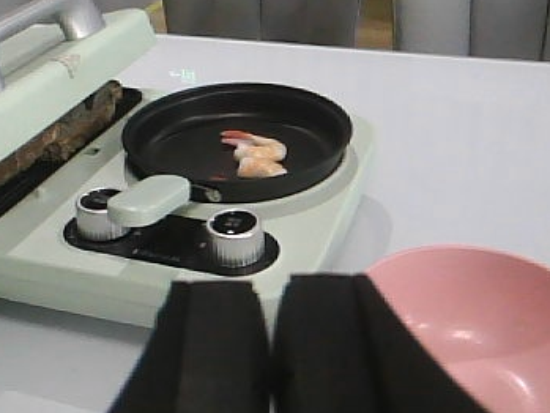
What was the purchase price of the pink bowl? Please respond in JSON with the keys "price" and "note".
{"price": null, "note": "The price cannot be determined from the photo."}
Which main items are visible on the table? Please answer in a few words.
A pale green cooking appliance, a black pan, a shrimp and a pink bowl.
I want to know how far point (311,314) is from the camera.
10.4 cm.
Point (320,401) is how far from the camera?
8.9 cm.
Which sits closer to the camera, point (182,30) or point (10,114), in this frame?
Point (10,114).
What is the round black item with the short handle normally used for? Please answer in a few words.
Frying or cooking food.
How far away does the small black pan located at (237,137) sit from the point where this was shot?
57.2 cm.
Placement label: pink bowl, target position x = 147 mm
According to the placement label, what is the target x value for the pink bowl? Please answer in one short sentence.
The target x value for the pink bowl is 147 mm.
